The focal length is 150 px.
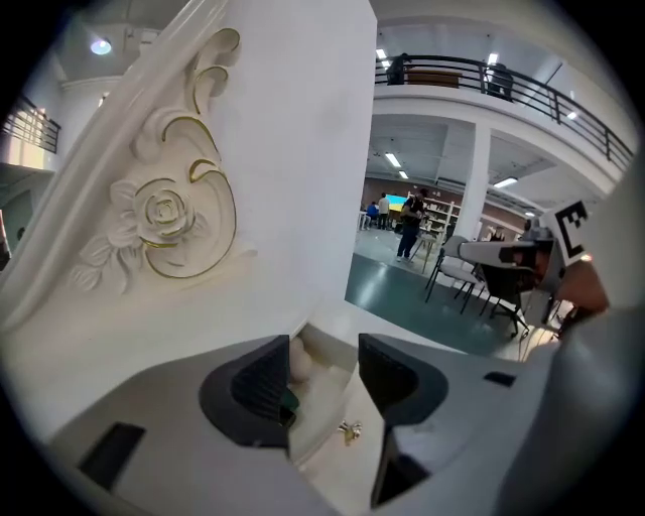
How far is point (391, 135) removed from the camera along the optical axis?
252.1 centimetres

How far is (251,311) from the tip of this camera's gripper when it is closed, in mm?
92

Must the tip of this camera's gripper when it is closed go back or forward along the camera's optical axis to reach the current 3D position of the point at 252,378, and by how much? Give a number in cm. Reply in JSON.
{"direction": "back", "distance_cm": 5.5}

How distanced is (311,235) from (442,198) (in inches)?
209.83

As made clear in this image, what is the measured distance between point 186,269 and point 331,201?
1.285 ft

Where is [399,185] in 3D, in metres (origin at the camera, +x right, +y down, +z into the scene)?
(2.283, -2.236, 4.123)

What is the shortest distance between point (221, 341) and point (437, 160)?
467.3 centimetres

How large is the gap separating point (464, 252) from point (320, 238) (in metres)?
1.823

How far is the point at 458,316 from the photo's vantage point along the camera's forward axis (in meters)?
1.383

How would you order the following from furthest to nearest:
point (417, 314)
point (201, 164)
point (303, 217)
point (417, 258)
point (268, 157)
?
point (417, 258) > point (417, 314) > point (303, 217) > point (268, 157) > point (201, 164)

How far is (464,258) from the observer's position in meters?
1.349

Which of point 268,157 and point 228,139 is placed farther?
point 268,157

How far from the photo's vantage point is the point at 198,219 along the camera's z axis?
13.6cm

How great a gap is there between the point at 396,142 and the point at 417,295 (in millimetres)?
3342

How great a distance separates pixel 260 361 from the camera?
6.1 cm

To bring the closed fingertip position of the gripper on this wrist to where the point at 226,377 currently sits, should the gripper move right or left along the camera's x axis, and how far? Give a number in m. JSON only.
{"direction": "left", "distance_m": 0.047}

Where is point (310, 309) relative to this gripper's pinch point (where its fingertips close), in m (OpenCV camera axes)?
(-0.024, 0.003, 0.051)

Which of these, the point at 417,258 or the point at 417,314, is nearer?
the point at 417,314

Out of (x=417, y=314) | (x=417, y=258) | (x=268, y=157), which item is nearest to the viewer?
(x=268, y=157)

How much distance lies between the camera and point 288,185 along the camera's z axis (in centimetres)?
29.1

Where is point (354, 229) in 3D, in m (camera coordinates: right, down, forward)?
(0.129, -0.130, 0.656)

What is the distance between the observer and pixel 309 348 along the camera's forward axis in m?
0.180

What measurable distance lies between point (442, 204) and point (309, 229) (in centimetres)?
518.1

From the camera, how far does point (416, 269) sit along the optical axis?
8.170ft

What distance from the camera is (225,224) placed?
0.167 m

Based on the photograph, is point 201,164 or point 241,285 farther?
point 241,285

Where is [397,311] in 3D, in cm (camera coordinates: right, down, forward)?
(74.8, 55.3, 143.4)
